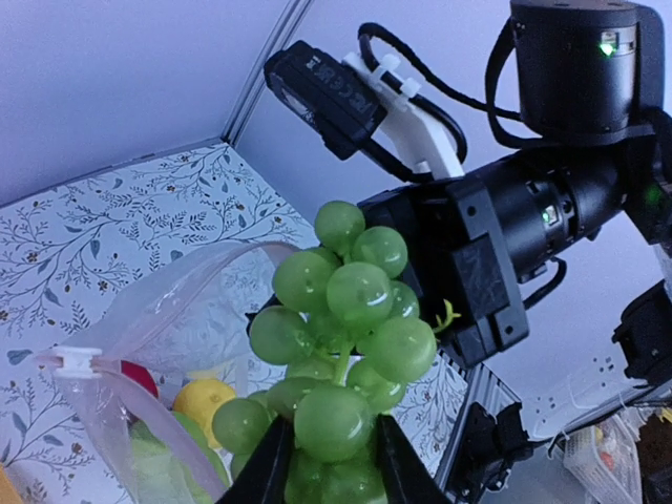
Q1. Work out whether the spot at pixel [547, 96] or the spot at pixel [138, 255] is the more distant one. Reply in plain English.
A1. Of the pair the spot at pixel [547, 96] and the spot at pixel [138, 255], the one farther out is the spot at pixel [138, 255].

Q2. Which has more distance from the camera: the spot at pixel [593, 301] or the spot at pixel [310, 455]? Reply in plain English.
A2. Between the spot at pixel [310, 455] and the spot at pixel [593, 301], the greater distance from the camera belongs to the spot at pixel [593, 301].

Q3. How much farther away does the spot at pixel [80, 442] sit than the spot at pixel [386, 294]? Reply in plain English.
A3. The distance from the camera to the spot at pixel [80, 442] exceeds that to the spot at pixel [386, 294] by 165 mm.

